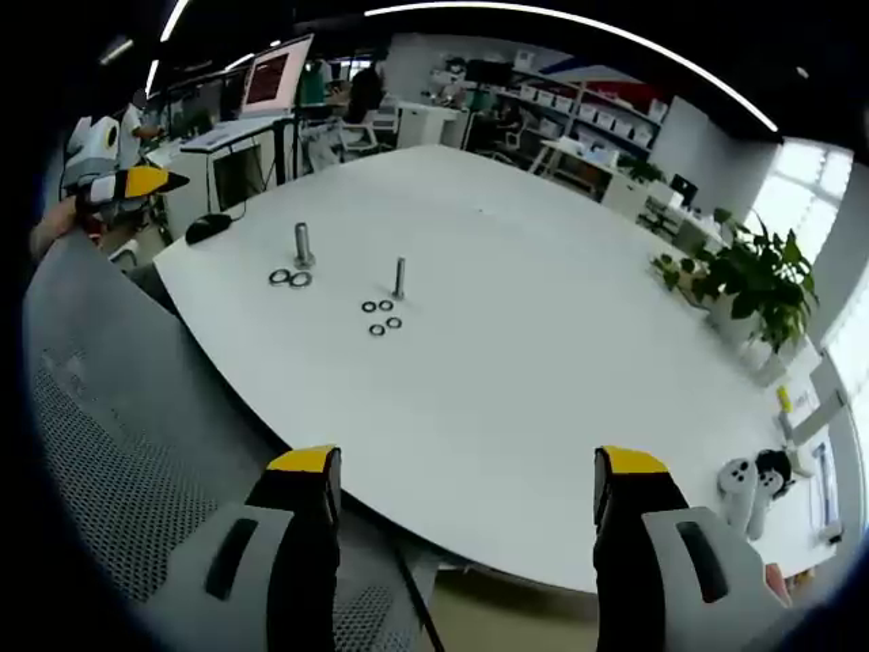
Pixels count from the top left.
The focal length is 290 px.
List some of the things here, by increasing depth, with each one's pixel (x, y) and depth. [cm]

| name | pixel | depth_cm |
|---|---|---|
| metal bolt | [304, 258] | 37.4 |
| white storage bin | [623, 128] | 349.4 |
| white storage bin | [603, 118] | 360.7 |
| white storage bin | [543, 98] | 397.4 |

